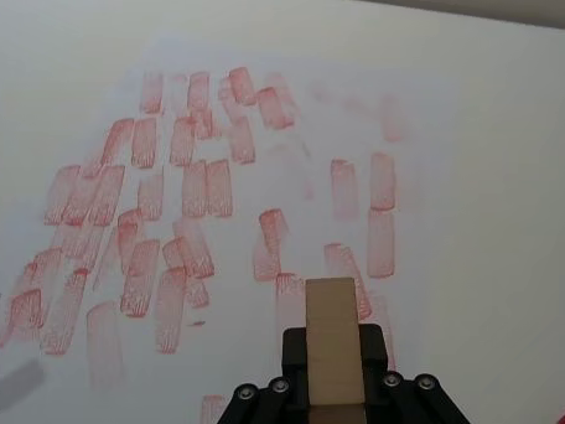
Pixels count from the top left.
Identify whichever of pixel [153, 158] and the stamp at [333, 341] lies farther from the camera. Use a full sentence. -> Of the two, pixel [153, 158] and the stamp at [333, 341], the farther is pixel [153, 158].
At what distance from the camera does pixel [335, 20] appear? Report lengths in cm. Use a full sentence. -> The camera sees pixel [335, 20] at a depth of 35 centimetres.
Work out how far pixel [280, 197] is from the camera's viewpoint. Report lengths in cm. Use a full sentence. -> In camera coordinates, pixel [280, 197] has a depth of 26 centimetres.
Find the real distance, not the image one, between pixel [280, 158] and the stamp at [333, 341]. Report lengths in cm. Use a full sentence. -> As the crow flies, pixel [280, 158] to the stamp at [333, 341] is 14 centimetres.
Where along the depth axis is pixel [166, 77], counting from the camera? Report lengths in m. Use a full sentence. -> From the lens, pixel [166, 77] is about 0.33 metres away.
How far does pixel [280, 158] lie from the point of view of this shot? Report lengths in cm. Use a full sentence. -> From the viewpoint of this photo, pixel [280, 158] is 28 centimetres away.
